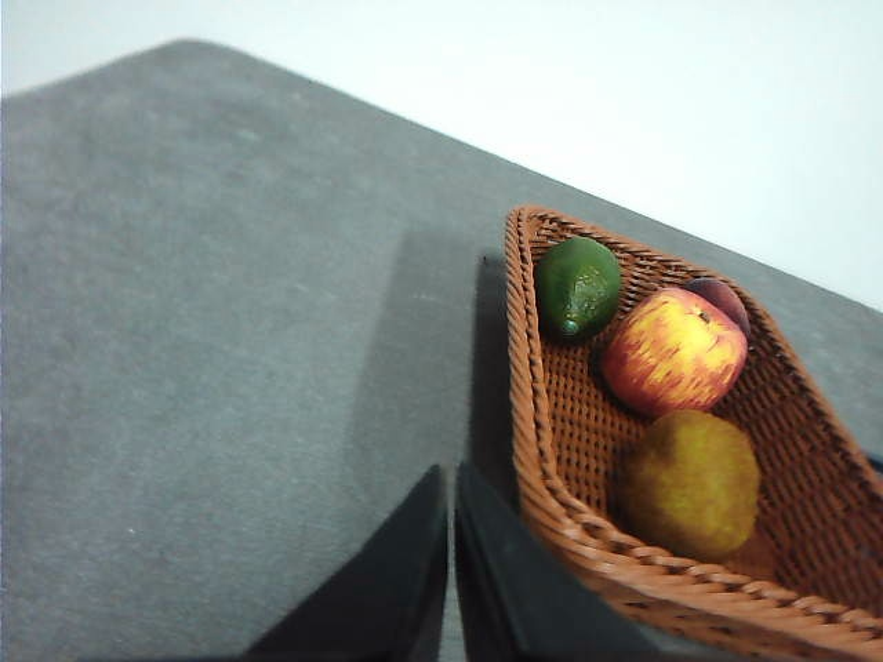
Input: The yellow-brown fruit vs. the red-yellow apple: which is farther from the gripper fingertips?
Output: the red-yellow apple
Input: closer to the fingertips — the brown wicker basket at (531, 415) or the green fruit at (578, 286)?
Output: the brown wicker basket
